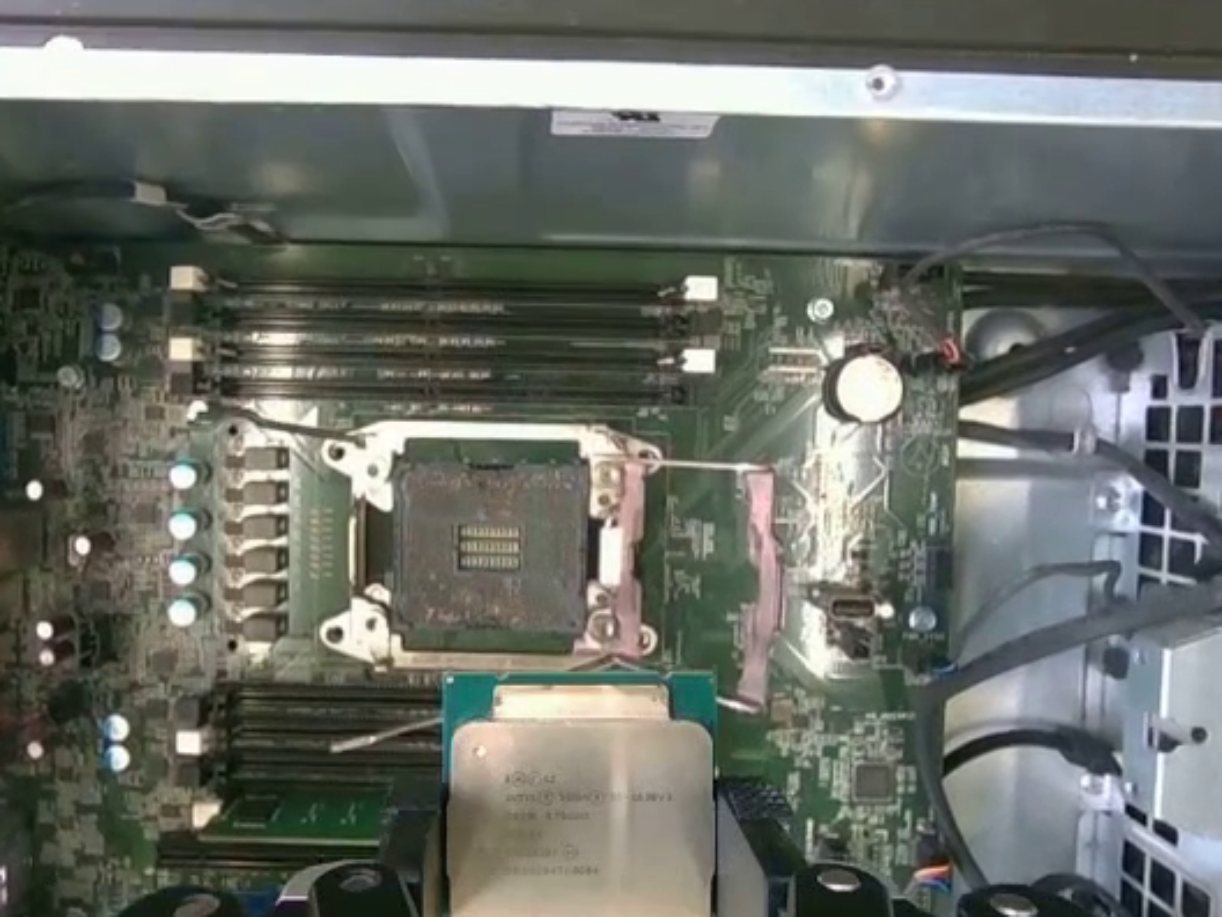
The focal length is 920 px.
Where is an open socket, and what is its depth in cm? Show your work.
Pixel: (484, 545)
Opposite edges: (350, 543), (637, 550)
Size in the image = sqrt((637 - 350)**2 + (550 - 543)**2) = 287 px
Physical size ~ 8.7 cm
Depth = focal length * physical size / size in the image = 920 * 8.7 / 287 = 27.9 cm
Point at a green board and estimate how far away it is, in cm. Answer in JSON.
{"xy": [68, 357], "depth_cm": 28.1}
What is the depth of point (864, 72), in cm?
13.0
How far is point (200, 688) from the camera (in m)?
0.285
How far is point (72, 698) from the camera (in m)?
0.280
